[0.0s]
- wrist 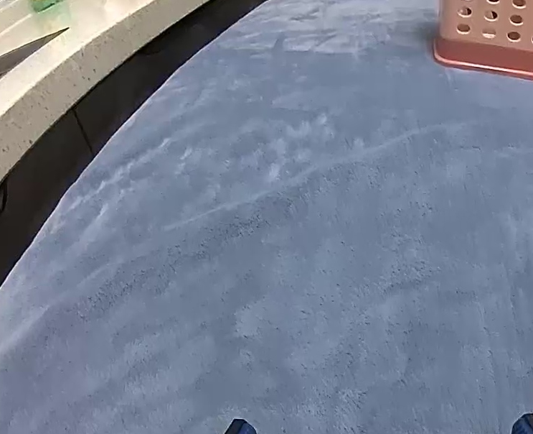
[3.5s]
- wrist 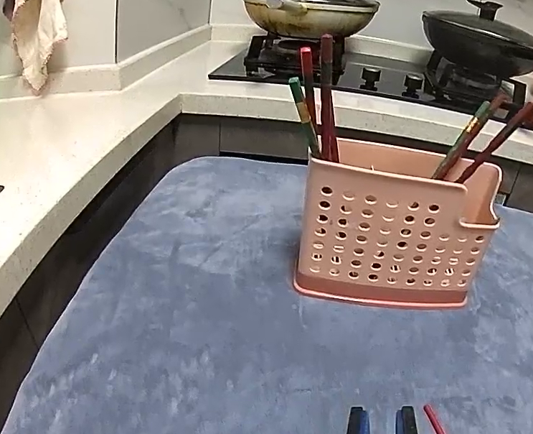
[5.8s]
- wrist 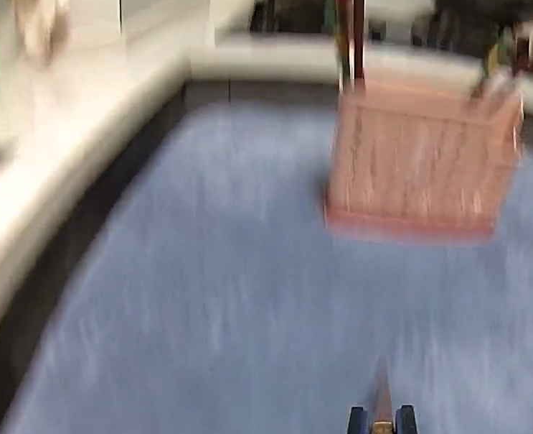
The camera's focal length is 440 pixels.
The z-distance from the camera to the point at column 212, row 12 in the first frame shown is 54.7 cm.
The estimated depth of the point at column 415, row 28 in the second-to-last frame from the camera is 119.4 cm.
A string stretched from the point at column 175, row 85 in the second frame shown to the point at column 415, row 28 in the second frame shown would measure 75.4 cm.
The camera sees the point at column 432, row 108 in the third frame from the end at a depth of 25.9 cm.
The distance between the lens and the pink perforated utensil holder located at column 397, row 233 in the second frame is 38.3 cm.
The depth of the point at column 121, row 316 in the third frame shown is 35.2 cm.
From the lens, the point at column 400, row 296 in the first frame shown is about 16.1 cm away.
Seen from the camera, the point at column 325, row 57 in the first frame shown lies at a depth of 34.2 cm.
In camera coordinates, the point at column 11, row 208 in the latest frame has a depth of 39.1 cm.
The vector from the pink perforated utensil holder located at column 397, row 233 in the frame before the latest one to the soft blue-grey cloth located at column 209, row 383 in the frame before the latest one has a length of 20.9 cm.
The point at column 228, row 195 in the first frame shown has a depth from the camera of 22.9 cm.
